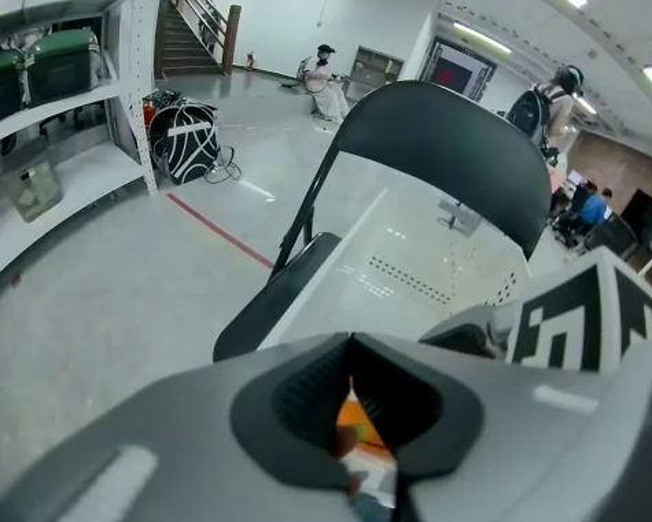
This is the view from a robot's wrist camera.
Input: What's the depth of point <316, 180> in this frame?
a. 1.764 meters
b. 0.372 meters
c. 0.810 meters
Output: b
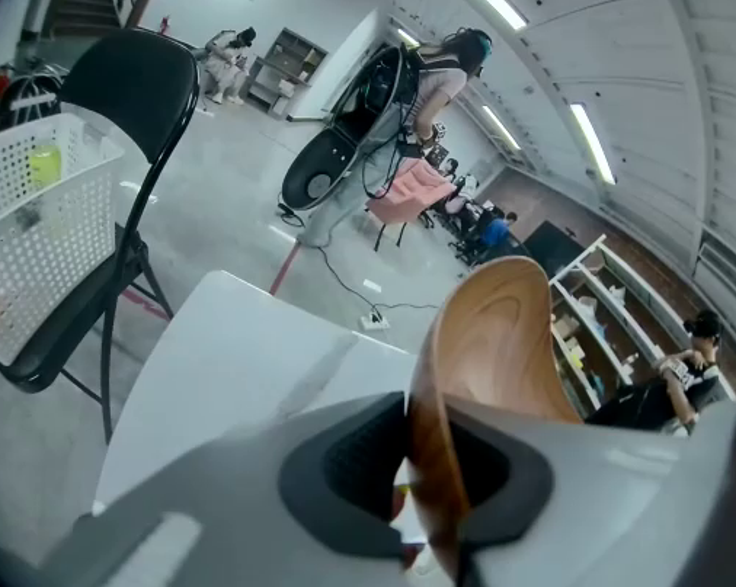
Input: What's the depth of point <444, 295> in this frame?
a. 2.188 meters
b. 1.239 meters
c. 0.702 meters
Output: a
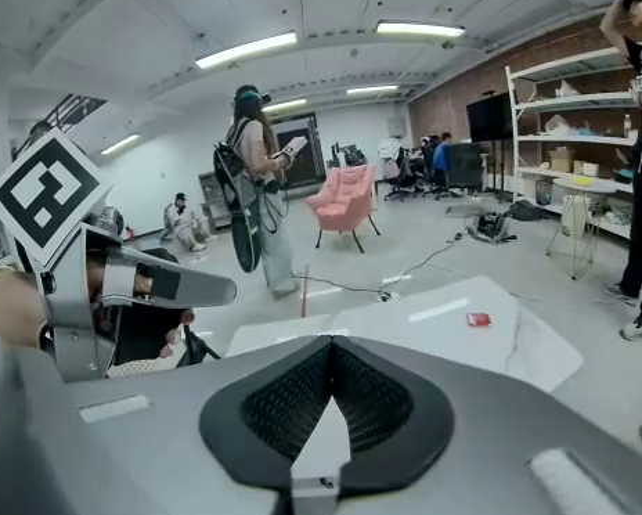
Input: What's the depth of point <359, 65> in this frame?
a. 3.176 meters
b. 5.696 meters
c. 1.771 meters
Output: a
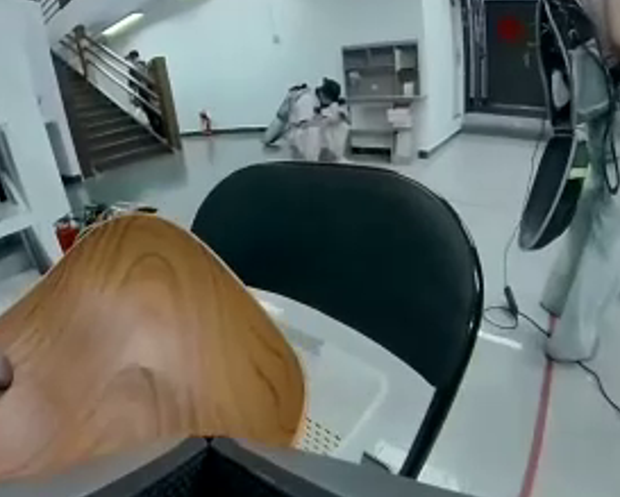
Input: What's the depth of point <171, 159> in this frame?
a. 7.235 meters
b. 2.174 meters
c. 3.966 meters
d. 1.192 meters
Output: c
